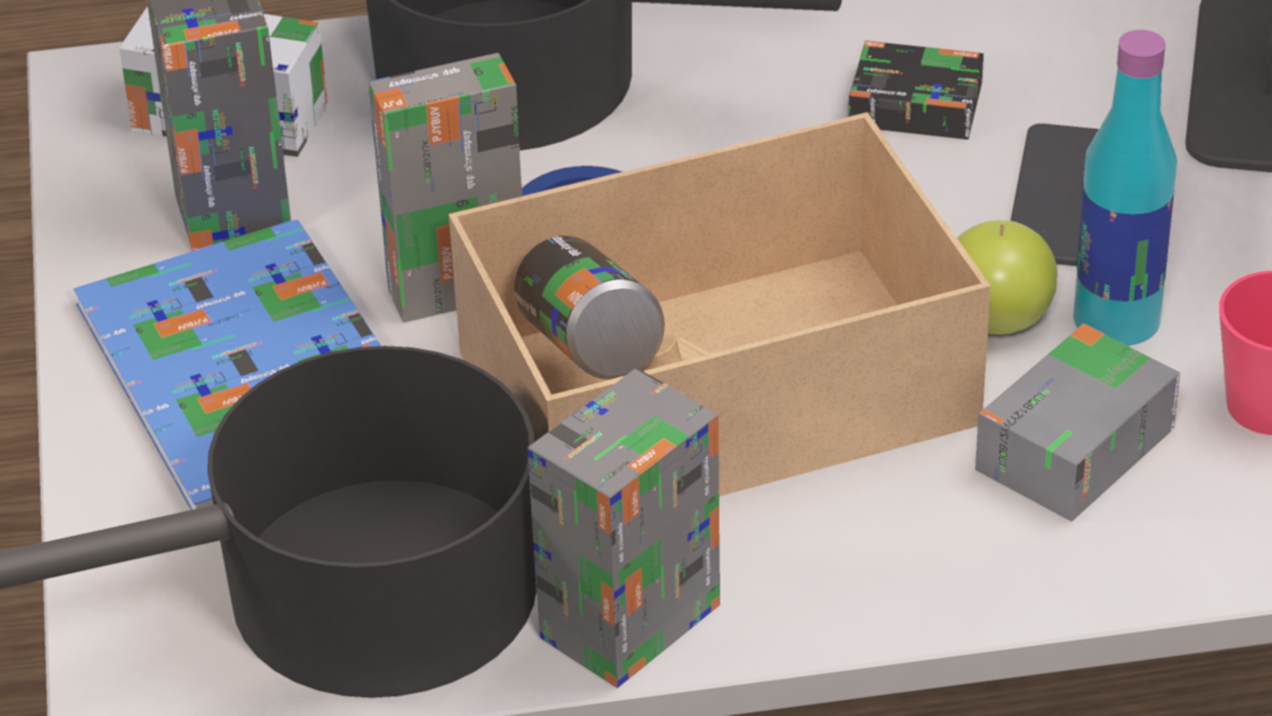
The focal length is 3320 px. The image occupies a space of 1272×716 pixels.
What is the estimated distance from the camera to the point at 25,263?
364.7 cm

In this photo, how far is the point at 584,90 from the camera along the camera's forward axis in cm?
243.1

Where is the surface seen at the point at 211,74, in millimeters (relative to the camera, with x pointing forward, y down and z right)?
(2265, -194, -290)

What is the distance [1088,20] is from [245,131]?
2.210ft

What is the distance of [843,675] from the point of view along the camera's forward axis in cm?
203.9

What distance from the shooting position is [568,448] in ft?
6.408

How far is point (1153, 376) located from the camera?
215.6 cm

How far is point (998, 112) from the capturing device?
246.2 cm

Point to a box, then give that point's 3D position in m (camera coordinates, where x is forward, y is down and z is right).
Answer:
[1077, 422], at (2.125, 0.041, 0.283)

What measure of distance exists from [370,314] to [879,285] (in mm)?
354

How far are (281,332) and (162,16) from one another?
230 millimetres

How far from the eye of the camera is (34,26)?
3990 mm

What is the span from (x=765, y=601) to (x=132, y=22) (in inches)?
82.93

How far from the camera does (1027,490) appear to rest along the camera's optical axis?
214.1 centimetres

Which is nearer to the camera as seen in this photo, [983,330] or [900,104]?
[983,330]

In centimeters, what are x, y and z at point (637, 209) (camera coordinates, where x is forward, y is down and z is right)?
(224.1, -10.0, 0.1)

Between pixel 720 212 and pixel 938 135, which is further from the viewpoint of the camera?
pixel 938 135
